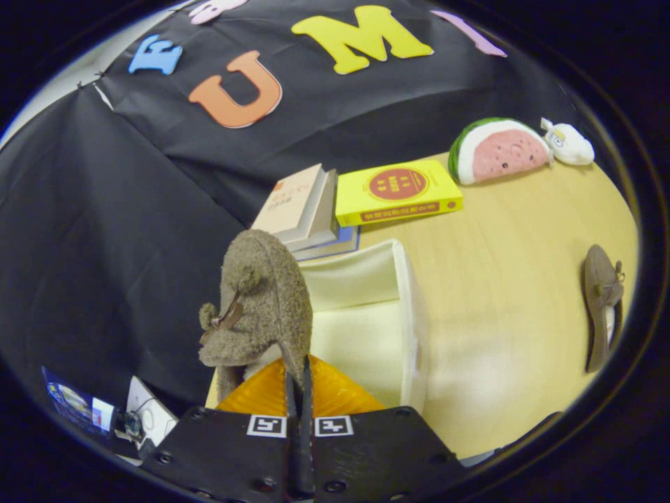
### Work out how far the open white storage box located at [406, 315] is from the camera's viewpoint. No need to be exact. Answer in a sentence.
The camera's distance to the open white storage box located at [406, 315] comes out to 17 centimeters.

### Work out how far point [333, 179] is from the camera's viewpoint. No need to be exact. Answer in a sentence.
The camera's distance to point [333, 179] comes out to 57 centimeters.

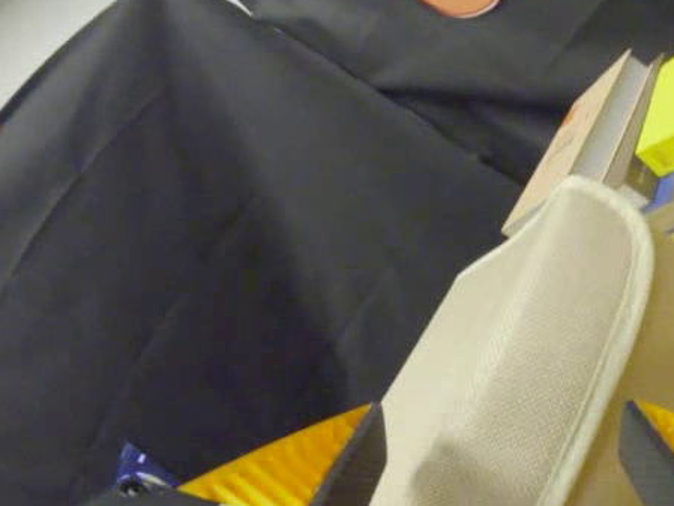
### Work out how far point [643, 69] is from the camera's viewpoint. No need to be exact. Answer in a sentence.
The camera's distance to point [643, 69] comes out to 47 centimeters.

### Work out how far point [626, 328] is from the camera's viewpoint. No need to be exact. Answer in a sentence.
The camera's distance to point [626, 328] comes out to 15 centimeters.

